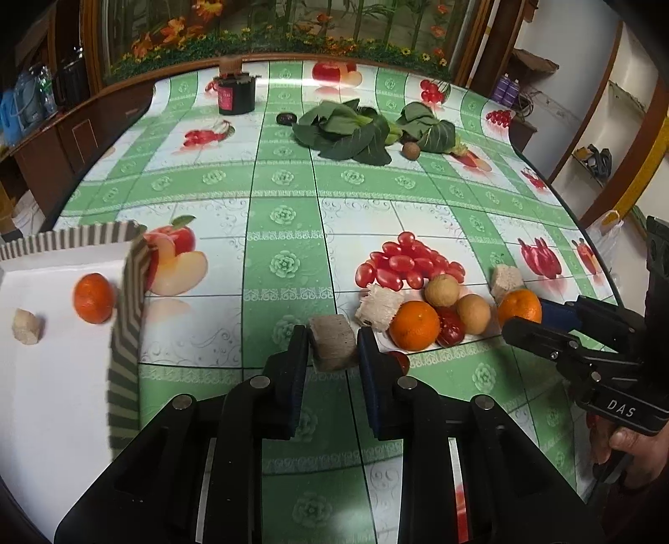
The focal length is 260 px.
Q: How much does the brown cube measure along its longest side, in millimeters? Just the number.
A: 28
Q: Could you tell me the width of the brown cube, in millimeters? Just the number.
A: 20
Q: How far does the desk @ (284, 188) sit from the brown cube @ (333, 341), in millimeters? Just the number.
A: 155
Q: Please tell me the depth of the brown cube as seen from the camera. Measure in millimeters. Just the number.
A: 113
